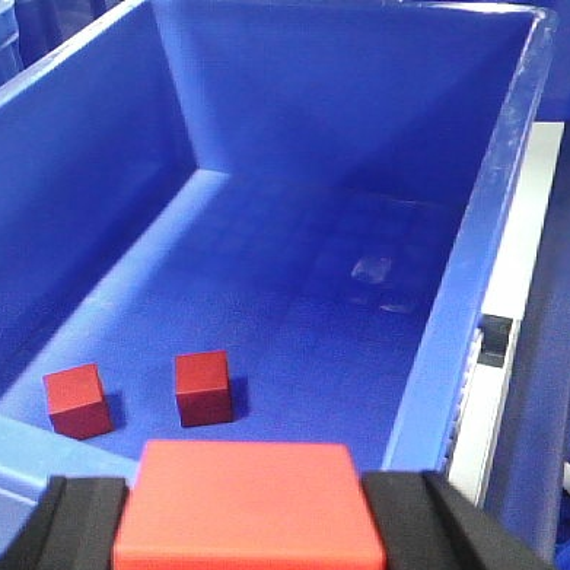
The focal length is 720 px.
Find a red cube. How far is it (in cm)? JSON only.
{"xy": [76, 401], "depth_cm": 47.1}
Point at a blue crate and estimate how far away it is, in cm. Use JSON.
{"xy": [261, 181], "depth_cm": 70.1}
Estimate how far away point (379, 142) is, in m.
0.634
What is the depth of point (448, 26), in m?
0.560
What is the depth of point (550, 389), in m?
0.464
